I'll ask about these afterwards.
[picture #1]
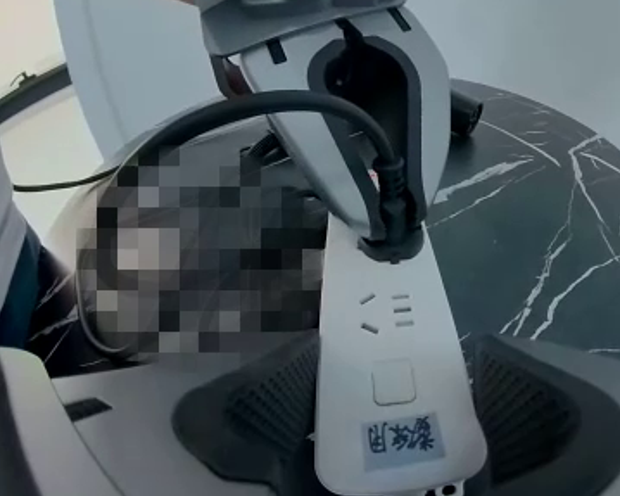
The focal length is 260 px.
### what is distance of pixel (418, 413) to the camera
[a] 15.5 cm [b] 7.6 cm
[b]

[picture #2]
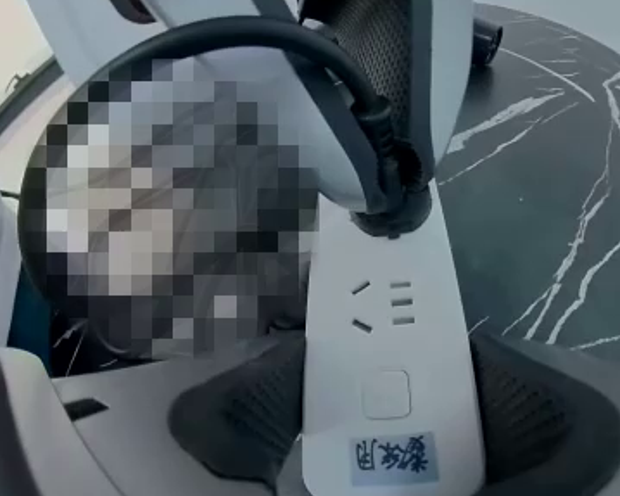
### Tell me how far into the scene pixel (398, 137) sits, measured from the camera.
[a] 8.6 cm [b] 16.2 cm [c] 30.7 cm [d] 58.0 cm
[a]

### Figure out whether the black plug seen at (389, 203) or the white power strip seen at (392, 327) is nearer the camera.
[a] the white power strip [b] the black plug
[a]

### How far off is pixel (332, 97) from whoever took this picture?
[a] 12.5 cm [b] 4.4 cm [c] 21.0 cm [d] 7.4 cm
[d]

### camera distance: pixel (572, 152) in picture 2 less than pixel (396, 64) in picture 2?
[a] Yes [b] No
[b]

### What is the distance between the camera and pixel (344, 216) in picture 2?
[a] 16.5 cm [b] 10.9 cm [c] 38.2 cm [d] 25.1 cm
[b]

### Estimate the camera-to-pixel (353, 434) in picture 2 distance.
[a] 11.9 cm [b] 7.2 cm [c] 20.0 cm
[b]

